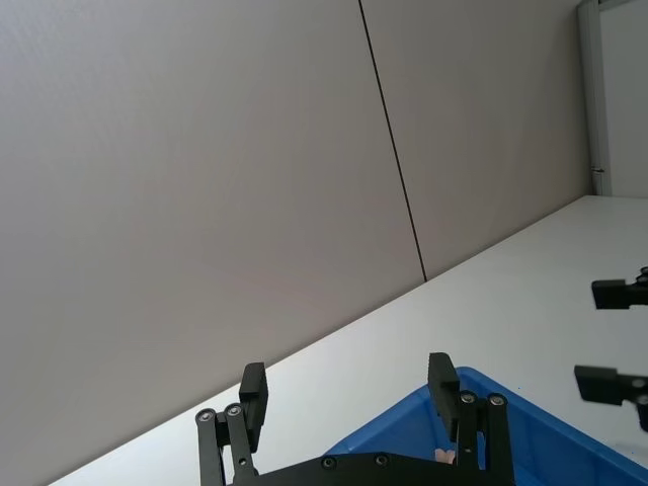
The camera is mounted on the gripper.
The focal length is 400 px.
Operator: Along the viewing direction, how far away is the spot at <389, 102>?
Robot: 571 millimeters.
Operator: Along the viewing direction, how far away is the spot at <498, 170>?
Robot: 683 millimeters.
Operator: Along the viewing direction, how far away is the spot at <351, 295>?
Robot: 590 millimeters.
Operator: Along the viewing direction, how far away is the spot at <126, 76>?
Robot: 422 millimeters.
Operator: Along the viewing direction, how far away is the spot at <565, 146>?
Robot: 745 millimeters.
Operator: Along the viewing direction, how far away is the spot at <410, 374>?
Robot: 447 millimeters.
